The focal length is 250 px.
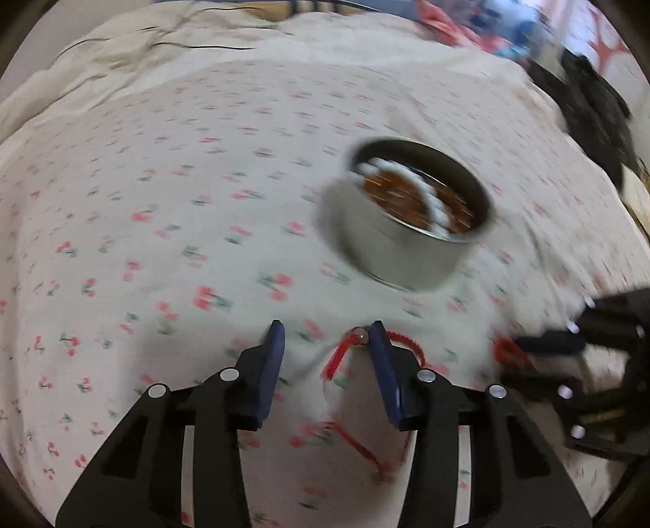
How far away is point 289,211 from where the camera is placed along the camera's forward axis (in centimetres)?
16.0

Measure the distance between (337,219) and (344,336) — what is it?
0.249 ft

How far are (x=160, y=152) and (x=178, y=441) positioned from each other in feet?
0.722

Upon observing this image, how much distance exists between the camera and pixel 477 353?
0.394ft

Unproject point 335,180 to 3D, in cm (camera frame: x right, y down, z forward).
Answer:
(0.9, -6.4, 18.3)

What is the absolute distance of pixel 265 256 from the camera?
13.8 cm

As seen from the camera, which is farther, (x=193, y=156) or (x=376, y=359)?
(x=193, y=156)

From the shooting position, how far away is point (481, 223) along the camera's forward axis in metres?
0.127

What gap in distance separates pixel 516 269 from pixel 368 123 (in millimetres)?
202

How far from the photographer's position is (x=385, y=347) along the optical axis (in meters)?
0.098

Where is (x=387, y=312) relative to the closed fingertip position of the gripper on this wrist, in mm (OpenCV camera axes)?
(35, -9, 0)

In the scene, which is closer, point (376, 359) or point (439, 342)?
point (376, 359)

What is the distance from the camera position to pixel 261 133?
0.652 feet

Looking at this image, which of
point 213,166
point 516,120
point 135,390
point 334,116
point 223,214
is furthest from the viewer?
point 516,120

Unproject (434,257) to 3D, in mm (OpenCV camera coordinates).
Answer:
(56, -4, 118)

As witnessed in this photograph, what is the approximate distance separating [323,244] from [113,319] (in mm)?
141

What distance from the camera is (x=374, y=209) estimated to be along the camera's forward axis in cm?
11.3

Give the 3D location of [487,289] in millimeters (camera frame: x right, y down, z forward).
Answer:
(111, 17, 142)

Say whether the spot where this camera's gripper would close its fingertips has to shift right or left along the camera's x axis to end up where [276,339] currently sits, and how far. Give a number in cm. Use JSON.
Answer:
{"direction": "left", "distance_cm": 2.0}

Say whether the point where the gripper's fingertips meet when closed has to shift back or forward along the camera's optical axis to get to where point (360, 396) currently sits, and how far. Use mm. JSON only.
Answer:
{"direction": "back", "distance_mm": 24}

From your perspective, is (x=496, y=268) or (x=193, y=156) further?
(x=193, y=156)

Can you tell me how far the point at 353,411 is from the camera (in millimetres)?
103

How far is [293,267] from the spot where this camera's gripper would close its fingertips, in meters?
0.038

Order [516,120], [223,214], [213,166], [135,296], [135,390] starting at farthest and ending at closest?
[516,120] > [213,166] > [223,214] > [135,296] > [135,390]

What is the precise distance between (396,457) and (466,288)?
11.0 cm

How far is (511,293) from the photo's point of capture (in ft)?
0.461

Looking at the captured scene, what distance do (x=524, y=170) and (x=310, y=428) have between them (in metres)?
0.343
